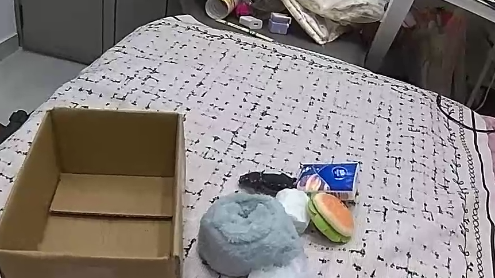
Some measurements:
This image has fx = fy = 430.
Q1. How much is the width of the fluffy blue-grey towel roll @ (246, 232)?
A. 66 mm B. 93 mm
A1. B. 93 mm

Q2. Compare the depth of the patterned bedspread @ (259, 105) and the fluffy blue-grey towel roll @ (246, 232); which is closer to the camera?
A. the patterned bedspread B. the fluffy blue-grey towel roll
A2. B. the fluffy blue-grey towel roll

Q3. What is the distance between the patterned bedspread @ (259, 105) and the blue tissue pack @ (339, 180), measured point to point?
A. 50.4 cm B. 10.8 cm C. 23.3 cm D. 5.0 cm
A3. C. 23.3 cm

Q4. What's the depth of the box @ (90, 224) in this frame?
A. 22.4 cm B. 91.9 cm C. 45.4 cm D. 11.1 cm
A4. C. 45.4 cm

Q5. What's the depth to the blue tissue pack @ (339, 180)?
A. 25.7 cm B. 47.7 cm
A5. B. 47.7 cm

